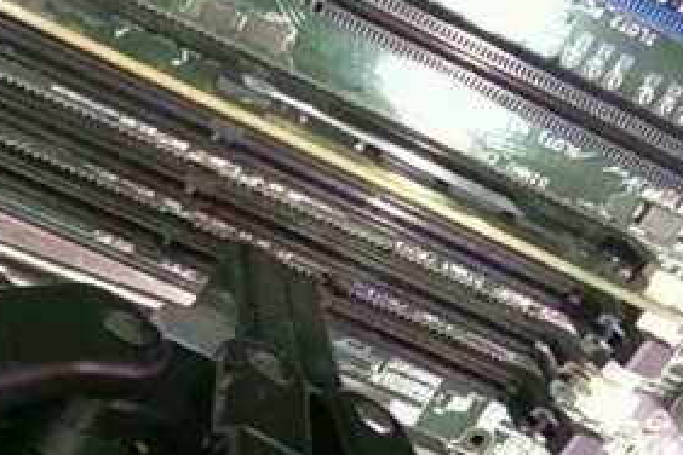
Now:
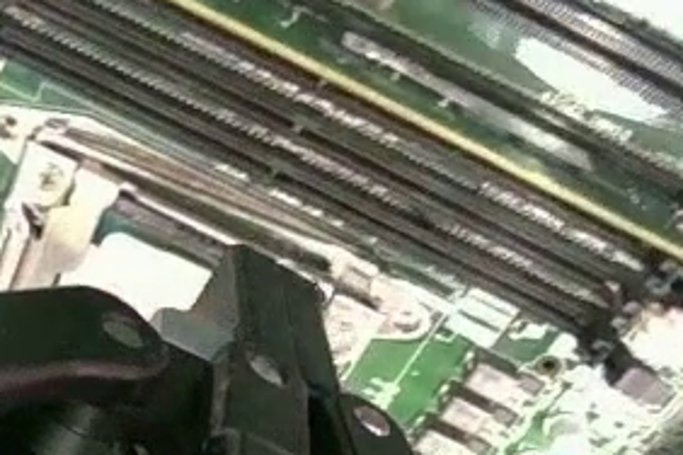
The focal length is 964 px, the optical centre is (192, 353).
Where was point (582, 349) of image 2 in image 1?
[517, 418]
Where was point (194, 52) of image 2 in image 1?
[68, 107]
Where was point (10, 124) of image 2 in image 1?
out of view
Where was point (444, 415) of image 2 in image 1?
out of view
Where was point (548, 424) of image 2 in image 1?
out of view
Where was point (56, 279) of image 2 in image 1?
out of view
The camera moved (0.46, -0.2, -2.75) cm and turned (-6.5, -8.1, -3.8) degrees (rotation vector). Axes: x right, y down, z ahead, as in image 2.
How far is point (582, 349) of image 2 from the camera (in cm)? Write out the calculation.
In image 1: (517, 418)
Lens distortion: small
With the camera's turn undone = (517, 418) rotated by (6.5, 8.1, 3.8) degrees = (675, 336)
Parallax in x = 675 - 582 = 93 px
Pixels from centre = 675 - 192 = 483 px
Depth = (focal length × move right - pixels from centre × move ahead) / parallax = (964 × 0.46 - 483 × (-2.75)) / 93 = (443.44 - (-1328.25)) / 93 = 1771.69 / 93 = 19.1 cm
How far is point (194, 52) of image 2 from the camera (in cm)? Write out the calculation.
In image 1: (68, 107)
Lens distortion: small
With the camera's turn undone = (68, 107) rotated by (6.5, 8.1, 3.8) degrees = (224, -15)
Parallax in y = -15 - 52 = -67 px
Pixels from centre = -15 - 353 = -368 px
Depth = (focal length × move down - pixels from centre × move ahead) / parallax = (964 × (-0.2) - (-368) × (-2.75)) / (-67) = (-192.8 - 1012) / (-67) = -1204.8 / (-67) = 18.0 cm
